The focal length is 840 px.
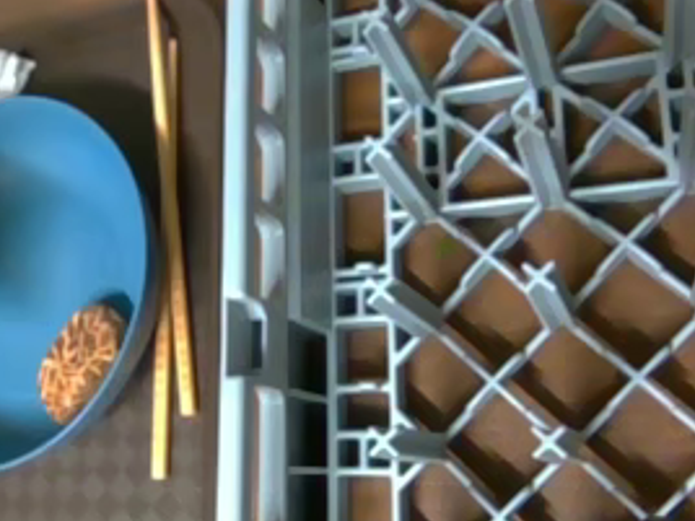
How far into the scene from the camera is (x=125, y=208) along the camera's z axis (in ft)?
1.443

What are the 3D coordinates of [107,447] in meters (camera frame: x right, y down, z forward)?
(-0.125, 0.097, 0.423)

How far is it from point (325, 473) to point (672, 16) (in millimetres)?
224

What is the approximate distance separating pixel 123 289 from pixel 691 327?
26.4 centimetres

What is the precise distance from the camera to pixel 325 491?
36.9 cm

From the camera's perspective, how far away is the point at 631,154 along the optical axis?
36.9cm

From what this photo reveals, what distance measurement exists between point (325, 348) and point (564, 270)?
10.6 cm

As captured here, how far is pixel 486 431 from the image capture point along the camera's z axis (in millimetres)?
366

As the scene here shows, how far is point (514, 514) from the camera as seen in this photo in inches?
13.84

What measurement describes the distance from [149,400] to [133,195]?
0.105 m

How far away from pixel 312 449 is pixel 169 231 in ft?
0.456

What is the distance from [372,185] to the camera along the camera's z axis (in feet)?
1.321

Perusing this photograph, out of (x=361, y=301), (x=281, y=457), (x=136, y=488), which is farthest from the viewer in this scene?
(x=136, y=488)

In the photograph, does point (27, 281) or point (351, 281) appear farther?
point (27, 281)

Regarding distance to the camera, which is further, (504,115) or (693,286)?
(504,115)

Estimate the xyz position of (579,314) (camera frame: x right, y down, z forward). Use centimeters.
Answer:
(9.3, 2.3, 36.4)

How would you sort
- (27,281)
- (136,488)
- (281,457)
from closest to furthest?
1. (281,457)
2. (136,488)
3. (27,281)

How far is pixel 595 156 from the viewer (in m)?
0.373

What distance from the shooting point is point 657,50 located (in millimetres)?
371

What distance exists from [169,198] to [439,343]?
0.160 m

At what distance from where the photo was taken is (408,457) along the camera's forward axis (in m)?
0.332

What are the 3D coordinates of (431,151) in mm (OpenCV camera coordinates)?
(36, -49, 397)

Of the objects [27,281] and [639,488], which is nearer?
[639,488]
